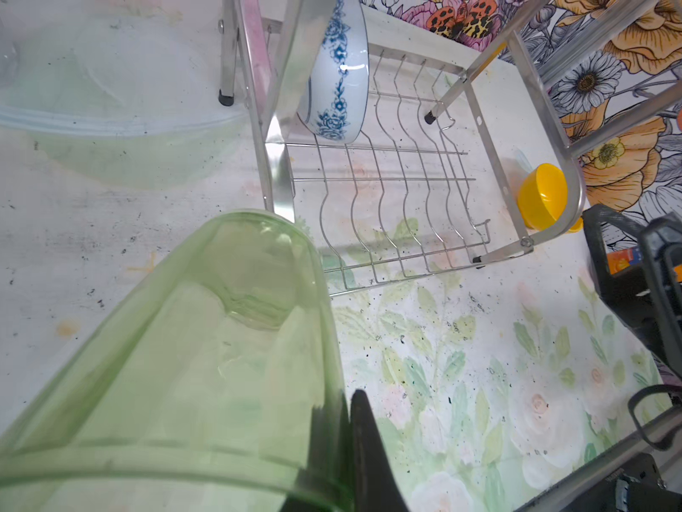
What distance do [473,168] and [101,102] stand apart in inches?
19.27

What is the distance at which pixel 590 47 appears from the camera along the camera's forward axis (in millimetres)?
635

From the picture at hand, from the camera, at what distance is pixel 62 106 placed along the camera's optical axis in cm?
25.1

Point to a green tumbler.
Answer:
(210, 354)

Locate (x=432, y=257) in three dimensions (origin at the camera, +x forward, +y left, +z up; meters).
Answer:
(0.378, -0.121, -0.002)

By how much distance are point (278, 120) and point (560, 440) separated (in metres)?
0.492

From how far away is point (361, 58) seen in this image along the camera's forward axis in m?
0.213

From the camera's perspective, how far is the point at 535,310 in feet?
1.424

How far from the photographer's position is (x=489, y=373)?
363mm

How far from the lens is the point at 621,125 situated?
0.831ft

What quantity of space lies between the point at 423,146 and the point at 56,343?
45.2 centimetres

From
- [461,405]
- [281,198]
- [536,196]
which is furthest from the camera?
[536,196]

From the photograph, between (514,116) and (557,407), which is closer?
(557,407)

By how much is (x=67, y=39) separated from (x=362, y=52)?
0.287m

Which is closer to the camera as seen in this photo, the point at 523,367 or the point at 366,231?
the point at 366,231

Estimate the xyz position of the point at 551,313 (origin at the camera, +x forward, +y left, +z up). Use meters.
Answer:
(0.448, -0.329, -0.083)

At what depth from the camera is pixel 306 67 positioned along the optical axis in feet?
0.368

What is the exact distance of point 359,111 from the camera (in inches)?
9.27
